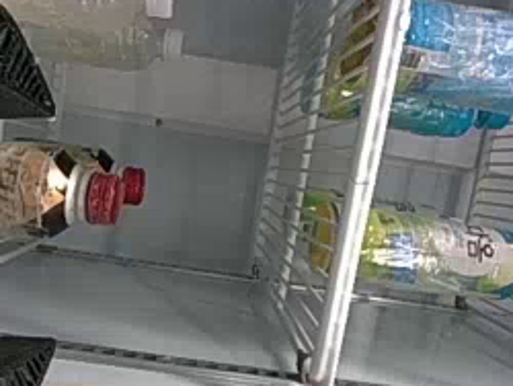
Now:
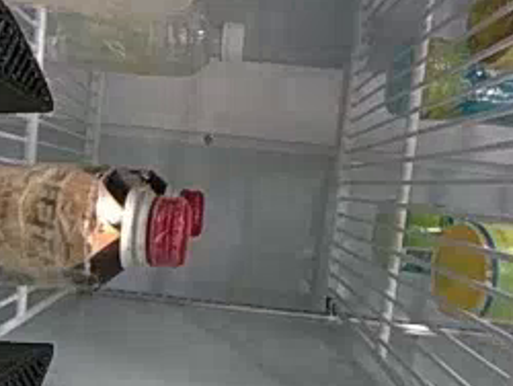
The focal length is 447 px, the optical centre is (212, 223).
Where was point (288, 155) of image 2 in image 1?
[227, 140]
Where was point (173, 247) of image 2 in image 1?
[105, 209]
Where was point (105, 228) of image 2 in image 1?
[53, 193]
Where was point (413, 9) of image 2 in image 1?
[321, 27]
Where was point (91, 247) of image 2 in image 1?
[42, 206]
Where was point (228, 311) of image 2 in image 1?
[168, 271]
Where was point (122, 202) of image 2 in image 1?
[67, 174]
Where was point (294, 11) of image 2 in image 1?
[239, 14]
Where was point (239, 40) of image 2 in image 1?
[178, 43]
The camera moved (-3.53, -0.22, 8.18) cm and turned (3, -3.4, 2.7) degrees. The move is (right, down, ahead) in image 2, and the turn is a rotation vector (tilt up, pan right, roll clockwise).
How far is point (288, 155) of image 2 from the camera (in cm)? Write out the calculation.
In image 1: (227, 140)
Lens distortion: small
Corrected for the turn = (227, 140) rotated by (-3, 3.4, -2.7) degrees = (250, 163)
Parallax in x = 250 - 288 = -38 px
Pixels from centre = 250 - 212 = 38 px
Depth = (focal length × move right - pixels from centre × move ahead) / parallax = (447 × (-3.53) - 38 × 8.18) / (-38) = (-1577.91 - 310.84) / (-38) = -1888.75 / (-38) = 49.7 cm
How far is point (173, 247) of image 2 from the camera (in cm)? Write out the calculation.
In image 1: (105, 209)
Lens distortion: small
Corrected for the turn = (105, 209) rotated by (-3, 3.4, -2.7) degrees = (133, 237)
Parallax in x = 133 - 173 = -40 px
Pixels from centre = 133 - 212 = -79 px
Depth = (focal length × move right - pixels from centre × move ahead) / parallax = (447 × (-3.53) - (-79) × 8.18) / (-40) = (-1577.91 - (-646.22)) / (-40) = -931.69 / (-40) = 23.3 cm
